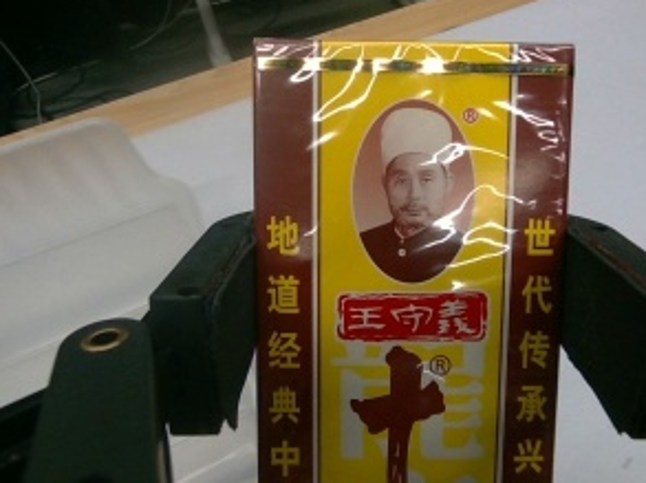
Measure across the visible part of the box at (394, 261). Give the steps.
Actual size: about 5.4 cm
Edges: (259, 261), (558, 261)
Size in pixels = 558 - 259 = 299 px
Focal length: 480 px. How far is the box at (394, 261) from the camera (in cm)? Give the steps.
Distance from the camera = focal length * actual size / size in pixels = 480 * 5.4 / 299 = 8.7 cm
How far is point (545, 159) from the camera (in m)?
0.085
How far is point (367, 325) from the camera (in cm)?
8.8
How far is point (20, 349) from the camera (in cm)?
23.0
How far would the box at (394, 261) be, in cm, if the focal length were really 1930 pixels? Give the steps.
Distance from the camera = focal length * actual size / size in pixels = 1930 * 5.4 / 299 = 34.9 cm
